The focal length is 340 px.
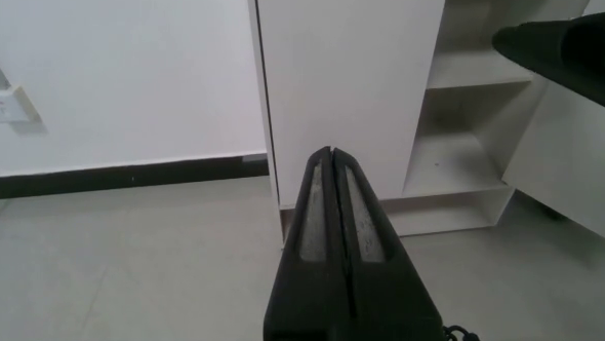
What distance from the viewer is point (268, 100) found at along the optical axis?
42.3cm

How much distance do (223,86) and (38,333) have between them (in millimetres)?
506

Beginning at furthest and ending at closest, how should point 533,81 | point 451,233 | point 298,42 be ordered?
point 451,233, point 533,81, point 298,42

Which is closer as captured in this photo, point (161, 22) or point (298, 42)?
point (298, 42)

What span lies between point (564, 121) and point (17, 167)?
97.8cm

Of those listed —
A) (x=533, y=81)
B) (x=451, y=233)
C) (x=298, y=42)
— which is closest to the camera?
(x=298, y=42)

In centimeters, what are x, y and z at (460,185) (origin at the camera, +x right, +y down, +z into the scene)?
(27.5, 2.6, 57.6)

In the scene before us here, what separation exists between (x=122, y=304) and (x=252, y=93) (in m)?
0.43

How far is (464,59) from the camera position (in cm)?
55.6

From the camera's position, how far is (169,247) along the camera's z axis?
2.060ft

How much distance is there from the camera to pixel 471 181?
1.907 feet

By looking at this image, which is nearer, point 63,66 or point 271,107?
point 271,107

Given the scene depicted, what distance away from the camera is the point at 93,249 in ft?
2.07

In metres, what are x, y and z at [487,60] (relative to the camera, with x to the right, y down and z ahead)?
(0.305, -0.182, 0.547)

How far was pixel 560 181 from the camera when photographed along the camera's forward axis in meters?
0.48

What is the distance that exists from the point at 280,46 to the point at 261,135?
0.33 m

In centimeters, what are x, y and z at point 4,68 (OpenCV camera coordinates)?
(-51.5, -17.6, 57.4)

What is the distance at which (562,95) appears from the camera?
17.56 inches

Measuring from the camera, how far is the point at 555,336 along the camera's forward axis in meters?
0.50

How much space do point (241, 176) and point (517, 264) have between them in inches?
22.35

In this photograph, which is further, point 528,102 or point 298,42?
point 528,102

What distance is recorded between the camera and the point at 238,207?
2.259ft

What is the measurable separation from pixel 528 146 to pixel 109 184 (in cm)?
79.7
